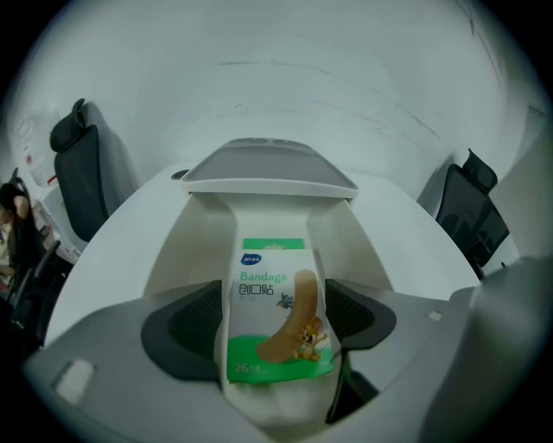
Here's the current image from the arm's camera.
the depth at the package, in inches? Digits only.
3.3
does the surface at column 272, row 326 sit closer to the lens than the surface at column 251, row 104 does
yep
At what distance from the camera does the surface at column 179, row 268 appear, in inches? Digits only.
3.8
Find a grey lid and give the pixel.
column 267, row 168
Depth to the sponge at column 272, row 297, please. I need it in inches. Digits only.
not in view
